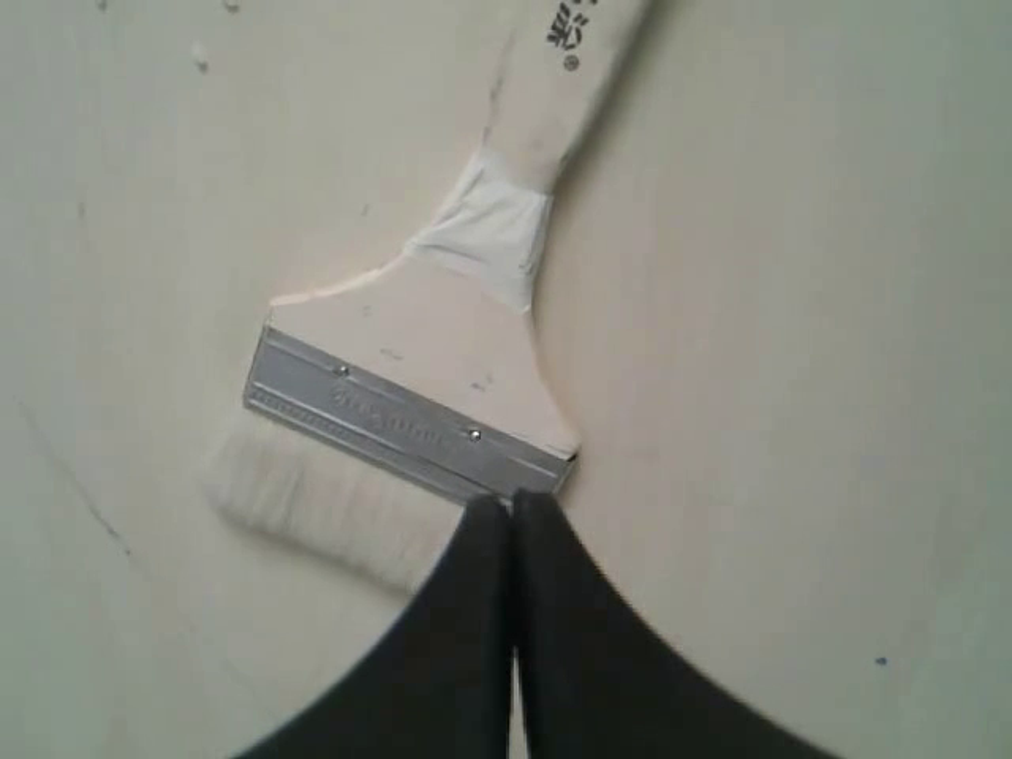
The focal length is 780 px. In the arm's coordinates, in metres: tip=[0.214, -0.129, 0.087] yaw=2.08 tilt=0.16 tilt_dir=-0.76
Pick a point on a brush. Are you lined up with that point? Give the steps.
Brush: pixel (416, 404)
Where the gripper would land: (566, 320)
Error right in the picture: about -0.040 m
Error up in the picture: about -0.024 m
Picture right, in the arm's axes = (cos(yaw), sin(yaw)) = (cos(2.08), sin(2.08)) = (-0.487, 0.873)
Picture up, in the arm's axes = (-sin(yaw), cos(yaw)) = (-0.873, -0.487)
Move = error right * picture right + error up * picture up = -0.040 * (-0.487, 0.873) + (-0.024) * (-0.873, -0.487) = (0.040, -0.023) m
New position = tip + move = (0.214, -0.129) + (0.040, -0.023) = (0.254, -0.152) m
Distance to move = sqrt(0.040^2 + (-0.023)^2) = 0.046 m
Lined up (within 0.02 m)? 0.046 >= 0.02, so no
